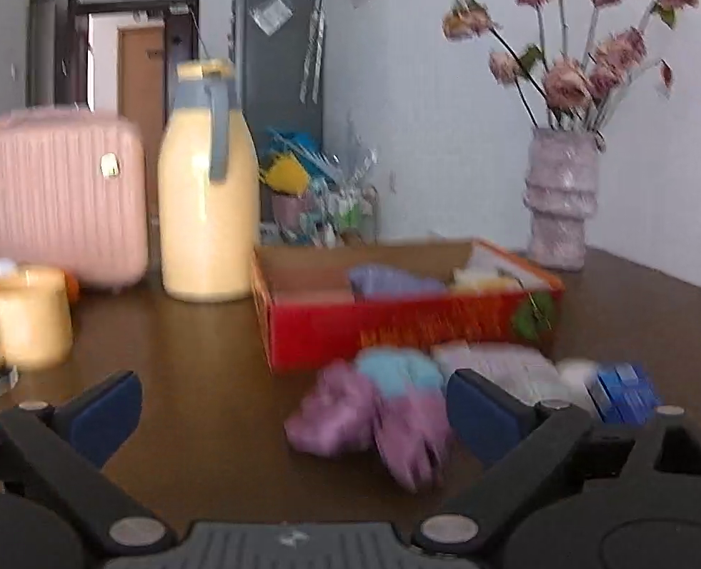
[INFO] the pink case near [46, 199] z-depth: 62.3 cm.
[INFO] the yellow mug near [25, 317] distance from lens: 45.5 cm.
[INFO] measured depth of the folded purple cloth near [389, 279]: 67.3 cm.
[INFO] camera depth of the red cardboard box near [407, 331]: 52.7 cm.
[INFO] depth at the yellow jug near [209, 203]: 65.6 cm.
